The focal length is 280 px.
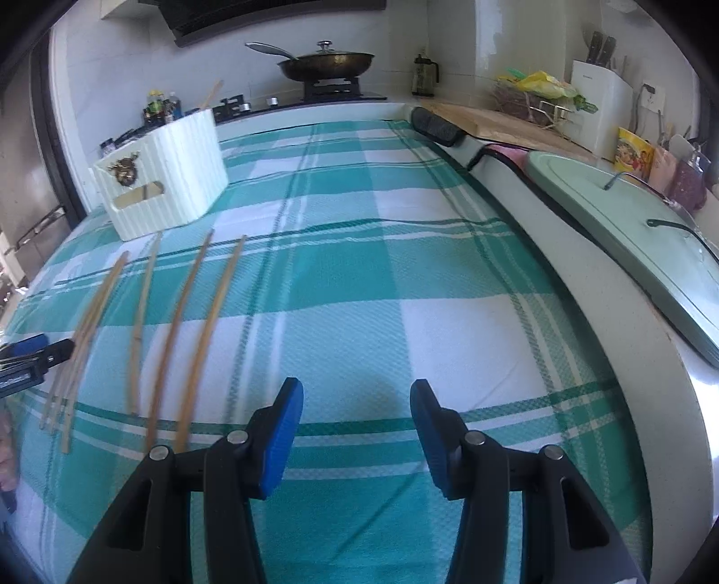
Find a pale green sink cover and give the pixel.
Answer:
(629, 234)

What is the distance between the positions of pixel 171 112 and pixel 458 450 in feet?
4.694

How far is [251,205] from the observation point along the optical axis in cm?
28.5

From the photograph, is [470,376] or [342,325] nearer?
[470,376]

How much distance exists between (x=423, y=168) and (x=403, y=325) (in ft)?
0.876

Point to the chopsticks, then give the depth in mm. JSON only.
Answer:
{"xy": [174, 323], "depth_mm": 172}

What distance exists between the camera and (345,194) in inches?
11.16

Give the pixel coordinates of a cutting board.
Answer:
(494,119)

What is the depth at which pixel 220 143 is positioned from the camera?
0.560 m

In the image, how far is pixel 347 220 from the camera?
24.5cm

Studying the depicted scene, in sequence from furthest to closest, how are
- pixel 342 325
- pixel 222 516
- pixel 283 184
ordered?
pixel 283 184 → pixel 342 325 → pixel 222 516

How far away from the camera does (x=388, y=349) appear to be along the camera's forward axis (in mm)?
152

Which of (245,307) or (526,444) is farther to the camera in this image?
(245,307)

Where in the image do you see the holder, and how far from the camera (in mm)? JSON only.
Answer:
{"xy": [166, 180], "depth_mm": 228}

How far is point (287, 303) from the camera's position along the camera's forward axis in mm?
179

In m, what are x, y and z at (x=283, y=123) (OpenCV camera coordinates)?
(-0.180, -0.472, 0.564)

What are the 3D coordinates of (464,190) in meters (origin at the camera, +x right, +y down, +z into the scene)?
(0.123, -0.135, 0.273)

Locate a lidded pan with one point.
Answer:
(328, 63)

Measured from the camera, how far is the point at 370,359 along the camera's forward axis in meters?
0.148

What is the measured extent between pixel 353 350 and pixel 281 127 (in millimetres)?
667

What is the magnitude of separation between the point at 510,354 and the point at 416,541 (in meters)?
0.112

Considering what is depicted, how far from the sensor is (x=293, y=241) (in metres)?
0.228
